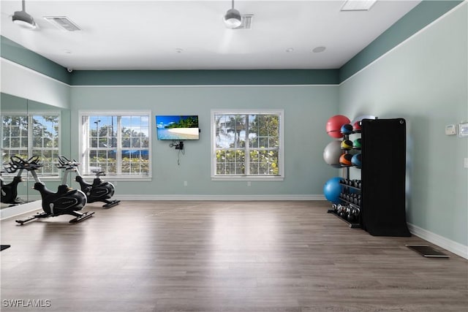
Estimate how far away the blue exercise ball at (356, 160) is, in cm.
403.9
